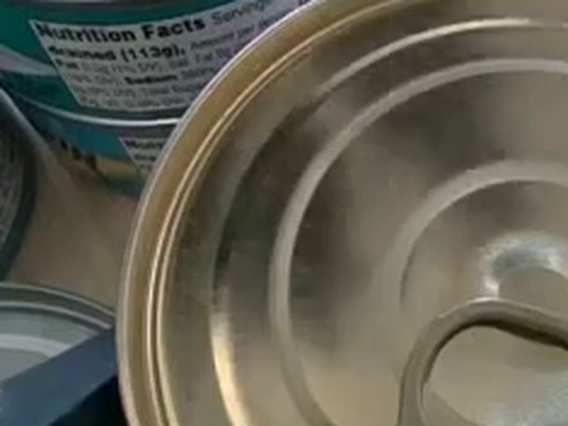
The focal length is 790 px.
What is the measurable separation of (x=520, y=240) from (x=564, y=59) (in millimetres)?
23

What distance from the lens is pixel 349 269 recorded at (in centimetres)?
8.6

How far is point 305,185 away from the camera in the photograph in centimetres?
8.9

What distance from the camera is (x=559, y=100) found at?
0.086 metres

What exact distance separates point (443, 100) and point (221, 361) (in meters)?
0.038

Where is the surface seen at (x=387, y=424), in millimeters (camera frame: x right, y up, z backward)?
(11, -22, -80)

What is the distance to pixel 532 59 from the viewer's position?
8.8 cm

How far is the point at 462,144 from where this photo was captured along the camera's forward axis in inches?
3.45

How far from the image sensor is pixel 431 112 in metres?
0.089

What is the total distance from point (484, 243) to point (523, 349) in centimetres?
1.3

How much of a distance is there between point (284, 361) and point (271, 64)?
33 mm

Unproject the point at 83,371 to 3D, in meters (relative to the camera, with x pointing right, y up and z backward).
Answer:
(-0.019, -0.016, -0.084)

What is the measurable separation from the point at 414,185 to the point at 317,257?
0.53 inches

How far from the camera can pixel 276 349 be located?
8.4 centimetres

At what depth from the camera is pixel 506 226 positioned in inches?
3.32

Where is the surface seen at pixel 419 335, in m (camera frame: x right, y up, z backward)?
(0.015, -0.013, -0.082)

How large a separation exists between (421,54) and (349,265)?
0.026 metres

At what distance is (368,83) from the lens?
3.58 inches
